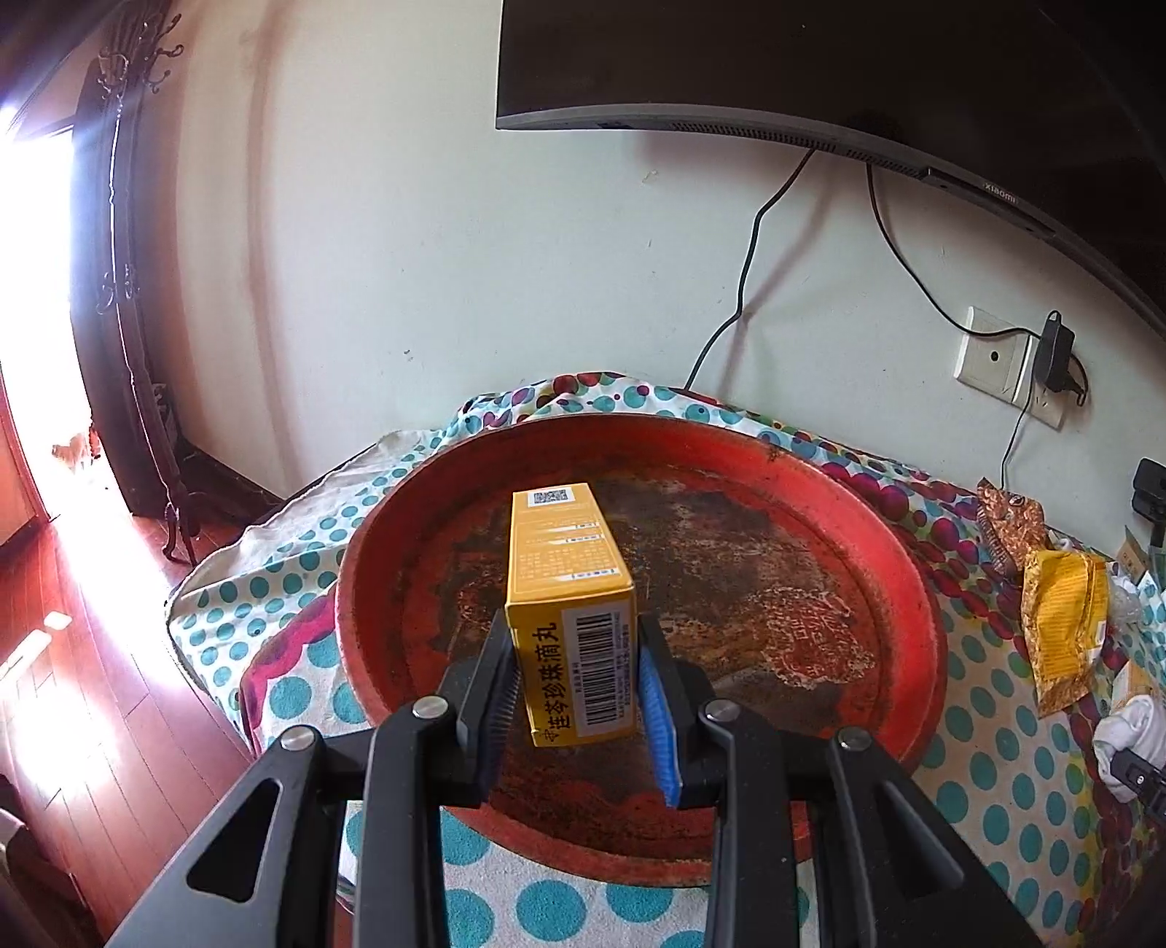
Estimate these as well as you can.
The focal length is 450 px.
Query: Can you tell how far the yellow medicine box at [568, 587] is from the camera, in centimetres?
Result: Looks like 10.0 cm.
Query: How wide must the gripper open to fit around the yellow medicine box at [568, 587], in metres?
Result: Maybe 0.029 m.
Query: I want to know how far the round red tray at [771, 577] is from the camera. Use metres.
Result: The depth is 0.262 m.
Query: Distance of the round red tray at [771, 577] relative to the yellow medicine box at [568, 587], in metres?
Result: Best guess: 0.207 m.
